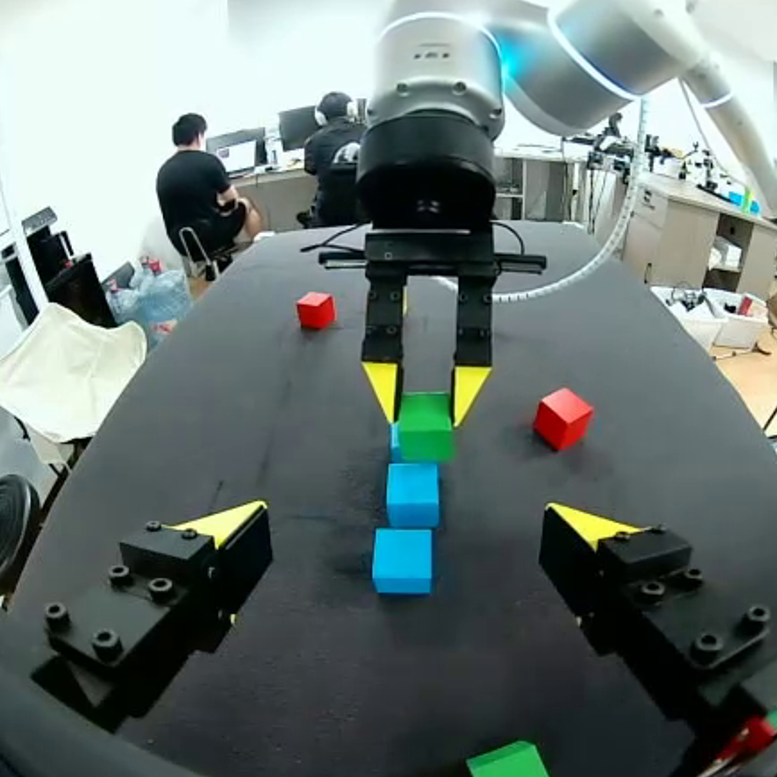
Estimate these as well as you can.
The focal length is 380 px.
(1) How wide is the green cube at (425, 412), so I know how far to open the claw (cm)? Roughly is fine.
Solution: I'd say 3 centimeters.
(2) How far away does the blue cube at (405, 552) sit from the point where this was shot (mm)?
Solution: I'd estimate 183 millimeters.
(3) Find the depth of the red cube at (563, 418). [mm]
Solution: It's about 250 millimeters away.
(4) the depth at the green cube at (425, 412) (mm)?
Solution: Around 222 millimeters.
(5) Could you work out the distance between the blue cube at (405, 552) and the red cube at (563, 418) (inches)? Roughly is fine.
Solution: About 6 inches, straight-line.
